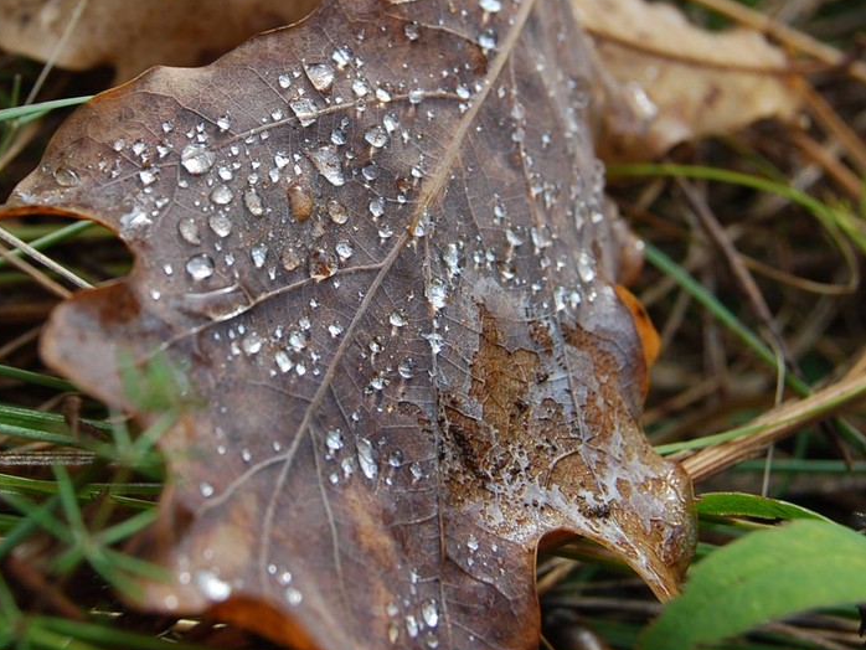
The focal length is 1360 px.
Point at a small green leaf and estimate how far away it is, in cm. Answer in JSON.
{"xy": [751, 507], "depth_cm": 12.7}
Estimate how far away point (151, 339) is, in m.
0.11
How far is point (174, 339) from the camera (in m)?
0.11
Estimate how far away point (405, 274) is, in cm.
12.6
